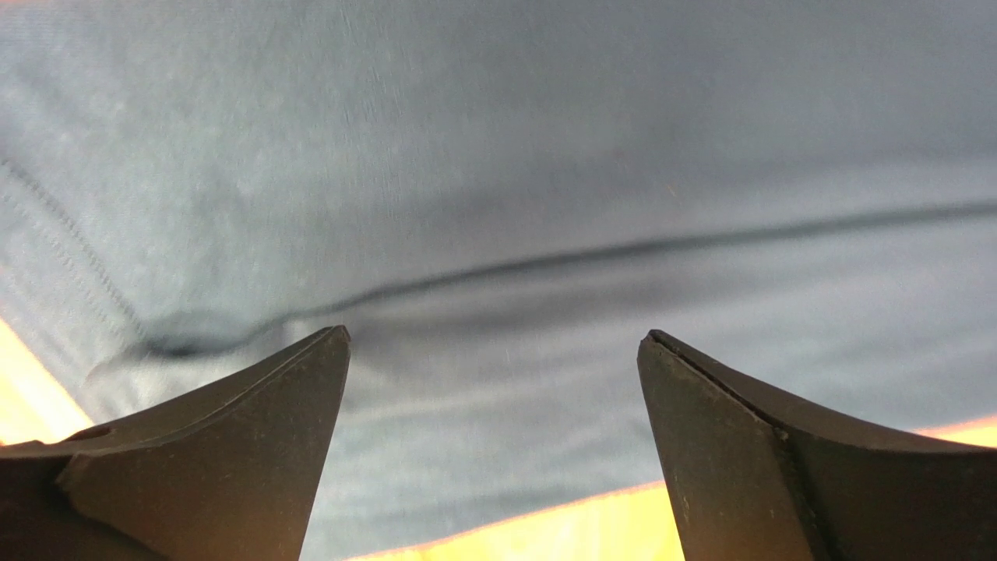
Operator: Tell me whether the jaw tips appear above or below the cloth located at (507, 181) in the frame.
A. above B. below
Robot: B.
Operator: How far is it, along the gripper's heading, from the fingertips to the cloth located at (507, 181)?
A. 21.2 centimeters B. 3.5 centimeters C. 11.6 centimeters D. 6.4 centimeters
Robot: B.
